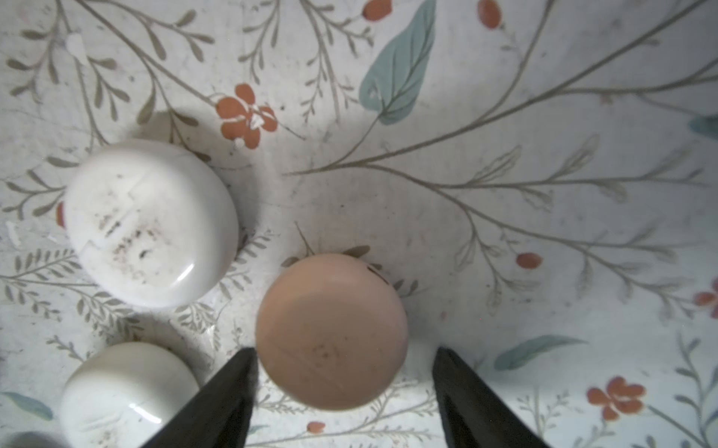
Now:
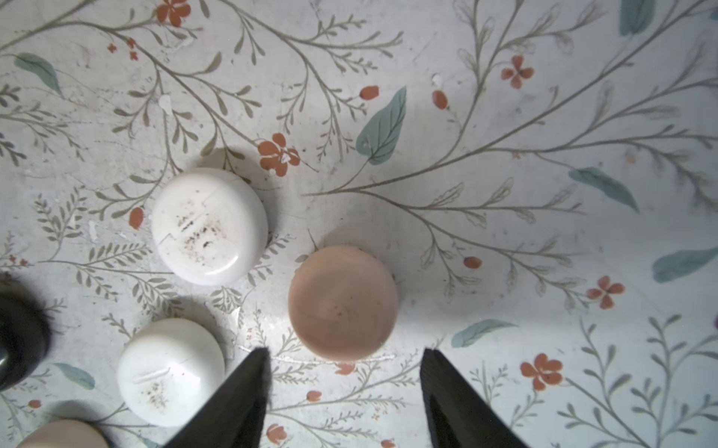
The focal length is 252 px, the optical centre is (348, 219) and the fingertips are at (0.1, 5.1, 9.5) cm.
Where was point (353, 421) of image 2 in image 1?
out of view
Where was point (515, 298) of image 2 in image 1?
[588, 307]
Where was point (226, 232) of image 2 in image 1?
[170, 235]
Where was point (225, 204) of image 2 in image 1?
[163, 193]
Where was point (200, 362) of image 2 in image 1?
[164, 402]
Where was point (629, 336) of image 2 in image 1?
out of view
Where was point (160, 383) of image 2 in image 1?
[112, 432]
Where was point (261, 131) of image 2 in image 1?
[218, 81]
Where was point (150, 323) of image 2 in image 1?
[105, 347]
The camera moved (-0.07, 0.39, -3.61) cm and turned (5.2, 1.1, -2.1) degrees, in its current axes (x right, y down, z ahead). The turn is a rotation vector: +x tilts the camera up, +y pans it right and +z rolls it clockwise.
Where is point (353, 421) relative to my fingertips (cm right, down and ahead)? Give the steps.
Same point in image 1: out of view, so can't triangulate
Depth by eye: about 13.9 cm
Right of the camera: about 0.3 cm
Down from the camera: about 10.4 cm
From the fingertips = (right, down, depth) - fingertips = (0.3, 10.4, 13.9) - (0.1, 5.1, 9.5) = (0.2, 5.3, 4.4) cm
Would the fingertips close on that exact spot? no
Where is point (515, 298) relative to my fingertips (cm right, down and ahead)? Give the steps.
Same point in image 1: (588, 307)
Lens distortion: small
Without the rotation = (588, 307) rotated by (-5.2, -1.1, 2.1) degrees = (584, 341)
Shift in x = 584 - 515 = 69 px
Pixels from centre = 584 - 348 = 236 px
Depth = (focal length * move right - pixels from centre * move ahead) / shift = (252 * (-0.07) - 236 * (-3.61)) / 69 = (-17.64 - (-851.96)) / 69 = 834.32 / 69 = 12.1 cm
Right of the camera: about 8.1 cm
Down from the camera: about 3.5 cm
From the fingertips = (right, down, depth) - fingertips = (8.1, 3.5, 12.1) - (0.1, 5.1, 9.5) = (8.0, -1.6, 2.6) cm
Would the fingertips close on that exact spot? no
